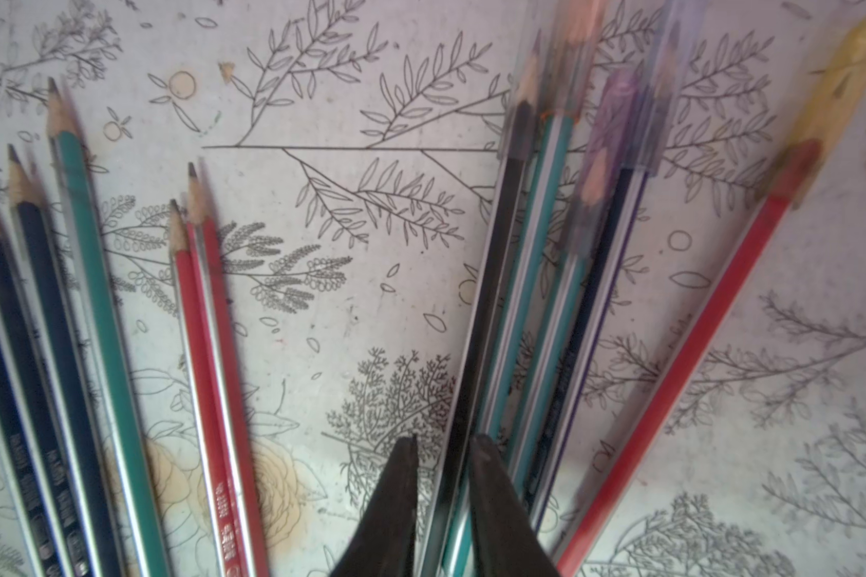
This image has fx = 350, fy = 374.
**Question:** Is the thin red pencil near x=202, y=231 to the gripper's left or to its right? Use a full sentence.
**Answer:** To bring the tool in line with the thin red pencil near x=202, y=231, nudge it left.

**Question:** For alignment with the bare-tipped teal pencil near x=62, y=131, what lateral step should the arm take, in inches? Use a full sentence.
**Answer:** The side-to-side move that centers the gripper on the bare-tipped teal pencil near x=62, y=131 is 4.6 in to the left.

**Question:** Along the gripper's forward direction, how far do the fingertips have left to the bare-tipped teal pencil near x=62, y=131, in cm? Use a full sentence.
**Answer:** Projected onto the approach axis, the distance from the fingertips to the bare-tipped teal pencil near x=62, y=131 comes to 4.9 cm.

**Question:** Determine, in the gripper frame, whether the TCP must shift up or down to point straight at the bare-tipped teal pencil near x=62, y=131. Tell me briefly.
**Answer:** Go up.

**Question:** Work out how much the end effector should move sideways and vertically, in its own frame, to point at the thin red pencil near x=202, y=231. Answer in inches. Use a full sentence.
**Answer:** It's 2.9 in to the left and 1.9 in up in the gripper's frame.

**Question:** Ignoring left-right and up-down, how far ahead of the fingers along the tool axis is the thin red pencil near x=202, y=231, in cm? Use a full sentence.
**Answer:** The gripper's remaining advance to be level with the thin red pencil near x=202, y=231 is 3.5 cm.

